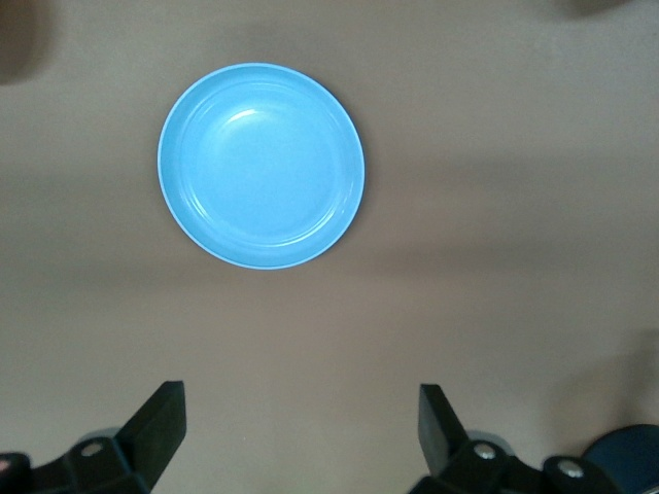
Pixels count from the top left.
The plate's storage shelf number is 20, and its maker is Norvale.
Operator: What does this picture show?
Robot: A round, light blue plate lies on a plain beige-grey surface, with two black gripper fingers reaching in from the bottom edge.
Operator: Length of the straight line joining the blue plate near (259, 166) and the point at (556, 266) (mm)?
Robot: approx 342 millimeters
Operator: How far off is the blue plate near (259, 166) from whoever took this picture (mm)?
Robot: The blue plate near (259, 166) sits about 398 millimeters away.
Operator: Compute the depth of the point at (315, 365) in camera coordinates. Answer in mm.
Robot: It's about 487 millimeters away.
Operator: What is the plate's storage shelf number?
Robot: 20
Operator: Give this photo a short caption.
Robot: Blue plate below a robot gripper
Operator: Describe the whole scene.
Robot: A shiny light blue plate sits on a smooth beige-grey surface, left of centre in the upper half of the view. Two black gripper fingers with metal screws come in from the bottom, and part of a dark blue rounded object shows at the lower right. Soft shadows fall across the surface.
